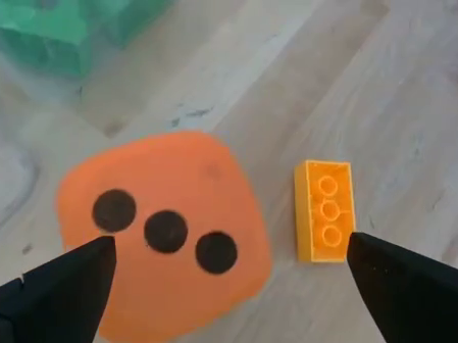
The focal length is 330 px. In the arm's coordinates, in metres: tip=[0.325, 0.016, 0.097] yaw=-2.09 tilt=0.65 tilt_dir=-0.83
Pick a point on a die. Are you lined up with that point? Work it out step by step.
Die: at (166, 235)
Going straight down, the gripper lands at: (213, 249)
Offset right in the image ≈ -0.018 m
Offset up in the image ≈ 0.006 m
Image right, in the arm's axes = (cos(yaw), sin(yaw)) = (cos(-2.09), sin(-2.09)) = (-0.496, -0.868)
Image up, in the arm's axes = (-sin(yaw), cos(yaw)) = (0.868, -0.496)
Move = offset right · image right + offset up · image up = -0.018 · (-0.496, -0.868) + 0.006 · (0.868, -0.496) = (0.014, 0.013) m
Target = tip + move = (0.325, 0.016) + (0.014, 0.013) = (0.339, 0.029) m
Length of the move = √(0.014² + 0.013²) = 0.019 m
Lined up (within 0.02 m)? 0.019 < 0.02, so yes
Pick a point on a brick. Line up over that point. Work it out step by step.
Brick: at (324, 209)
Going straight down, the gripper lands at: (213, 249)
Offset right in the image ≈ 0.089 m
Offset up in the image ≈ 0.031 m
Image right, in the arm's axes = (cos(yaw), sin(yaw)) = (cos(-2.09), sin(-2.09)) = (-0.496, -0.868)
Image up, in the arm's axes = (-sin(yaw), cos(yaw)) = (0.868, -0.496)
Move = offset right · image right + offset up · image up = 0.089 · (-0.496, -0.868) + 0.031 · (0.868, -0.496) = (-0.017, -0.093) m
Target = tip + move = (0.325, 0.016) + (-0.017, -0.093) = (0.308, -0.077) m
Length of the move = √((-0.017)² + (-0.093)²) = 0.095 m
Already lined up (within 0.02 m)? 0.095 ≥ 0.02, so no
